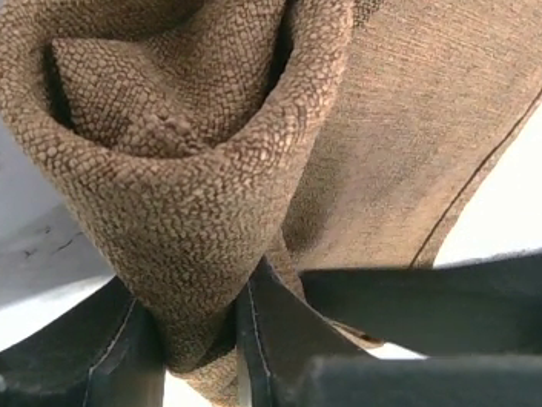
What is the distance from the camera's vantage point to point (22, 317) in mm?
138

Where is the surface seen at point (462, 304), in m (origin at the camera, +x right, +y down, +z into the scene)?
(0.050, 0.026, 0.162)

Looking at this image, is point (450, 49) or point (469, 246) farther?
point (469, 246)

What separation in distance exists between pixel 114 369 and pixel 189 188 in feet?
0.082

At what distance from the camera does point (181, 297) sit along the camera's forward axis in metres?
0.101

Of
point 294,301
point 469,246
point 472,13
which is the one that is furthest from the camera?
point 469,246

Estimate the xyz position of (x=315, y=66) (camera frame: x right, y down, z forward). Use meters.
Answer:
(0.006, -0.020, 0.088)

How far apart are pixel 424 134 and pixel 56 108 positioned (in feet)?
0.455

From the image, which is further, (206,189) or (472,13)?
(472,13)

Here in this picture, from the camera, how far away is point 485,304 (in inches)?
6.29

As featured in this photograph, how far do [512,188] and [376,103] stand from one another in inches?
6.35

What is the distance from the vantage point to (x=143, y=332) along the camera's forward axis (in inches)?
3.60

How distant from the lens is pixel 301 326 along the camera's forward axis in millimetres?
90

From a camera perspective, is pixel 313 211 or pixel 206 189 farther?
pixel 313 211

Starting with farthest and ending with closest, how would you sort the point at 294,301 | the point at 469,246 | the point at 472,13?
1. the point at 469,246
2. the point at 472,13
3. the point at 294,301

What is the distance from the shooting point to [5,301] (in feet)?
0.428

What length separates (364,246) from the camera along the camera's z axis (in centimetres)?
22.9

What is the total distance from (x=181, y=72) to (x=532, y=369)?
73 mm

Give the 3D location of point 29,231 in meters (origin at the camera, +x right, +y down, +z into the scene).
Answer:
(-0.050, 0.006, 0.121)

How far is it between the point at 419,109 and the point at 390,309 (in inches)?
2.41

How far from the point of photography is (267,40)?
92 millimetres

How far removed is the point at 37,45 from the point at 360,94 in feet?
0.313

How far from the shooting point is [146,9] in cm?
9.5
